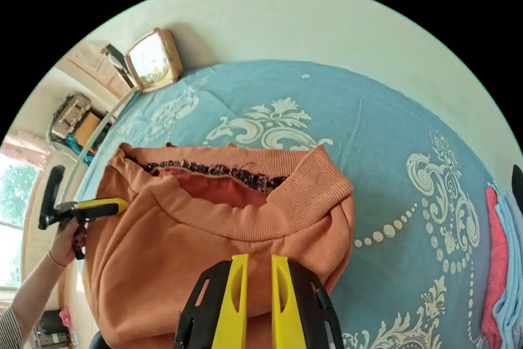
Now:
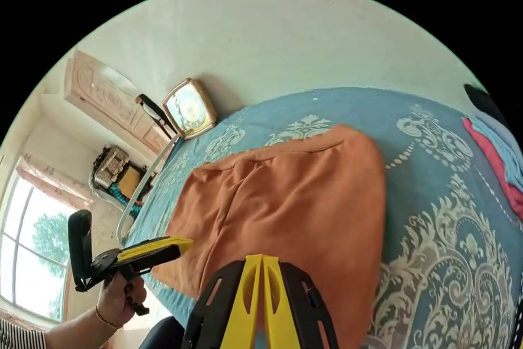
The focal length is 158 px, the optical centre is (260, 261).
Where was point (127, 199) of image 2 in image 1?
[82, 148]
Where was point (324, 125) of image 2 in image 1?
[298, 123]
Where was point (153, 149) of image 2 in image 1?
[116, 95]
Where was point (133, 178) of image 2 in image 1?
[92, 125]
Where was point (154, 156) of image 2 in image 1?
[115, 102]
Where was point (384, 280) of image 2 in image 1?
out of view
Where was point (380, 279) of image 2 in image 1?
out of view
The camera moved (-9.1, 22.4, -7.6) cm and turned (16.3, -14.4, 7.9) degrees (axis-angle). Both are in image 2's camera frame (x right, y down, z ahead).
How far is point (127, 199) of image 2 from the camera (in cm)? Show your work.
Same point in image 1: (82, 148)
Lens distortion: too large to triangulate
Depth by eye ≈ 204.1 cm
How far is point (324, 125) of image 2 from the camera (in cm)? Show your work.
Same point in image 1: (298, 123)
Lens distortion: too large to triangulate
Depth by eye ≈ 38.6 cm
